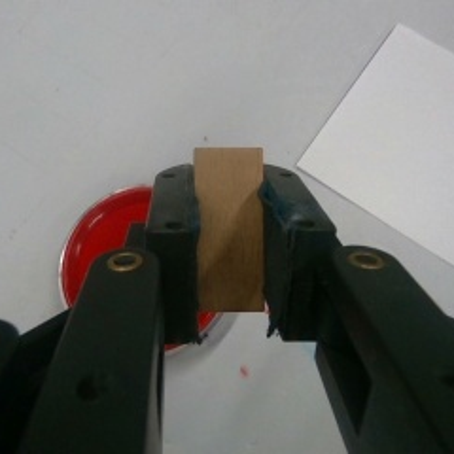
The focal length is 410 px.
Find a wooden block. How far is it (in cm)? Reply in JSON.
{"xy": [227, 167], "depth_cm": 9.8}
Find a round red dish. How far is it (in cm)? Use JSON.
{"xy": [97, 237], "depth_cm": 19.0}
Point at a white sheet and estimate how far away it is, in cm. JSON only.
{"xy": [443, 148], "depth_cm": 20.7}
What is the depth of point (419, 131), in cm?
21.0
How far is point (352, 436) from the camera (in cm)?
6.9
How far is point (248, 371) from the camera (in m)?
0.18
